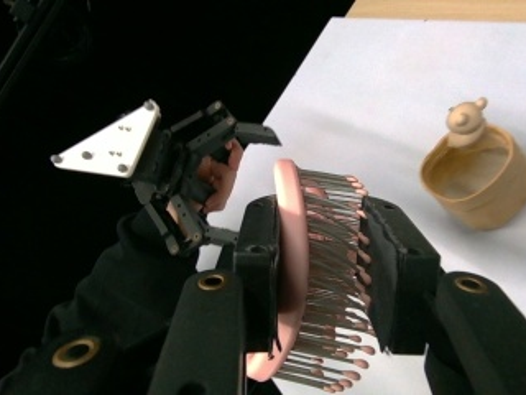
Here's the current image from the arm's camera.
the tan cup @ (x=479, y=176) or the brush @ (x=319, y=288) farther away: the tan cup
